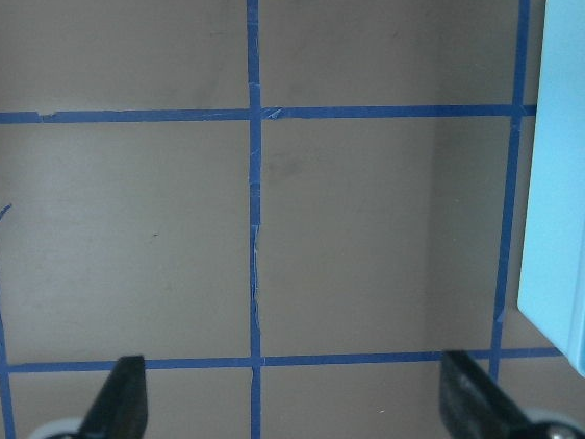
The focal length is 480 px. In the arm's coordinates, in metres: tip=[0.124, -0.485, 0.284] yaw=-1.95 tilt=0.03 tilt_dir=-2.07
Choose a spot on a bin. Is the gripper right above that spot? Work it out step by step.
Bin: at (560, 146)
Spot straight below the gripper: (257, 215)
Error right in the picture ~ 0.252 m
Error up in the picture ~ 0.060 m
Picture right, in the arm's axes = (cos(yaw), sin(yaw)) = (cos(-1.95), sin(-1.95)) = (-0.370, -0.929)
Picture up, in the arm's axes = (-sin(yaw), cos(yaw)) = (0.929, -0.370)
Move = error right * picture right + error up * picture up = 0.252 * (-0.370, -0.929) + 0.060 * (0.929, -0.370) = (-0.038, -0.256) m
New position = tip + move = (0.124, -0.485) + (-0.038, -0.256) = (0.086, -0.741) m
Length of the move = sqrt((-0.038)**2 + (-0.256)**2) = 0.259 m
Lined up (within 0.02 m)? 0.259 >= 0.02, so no
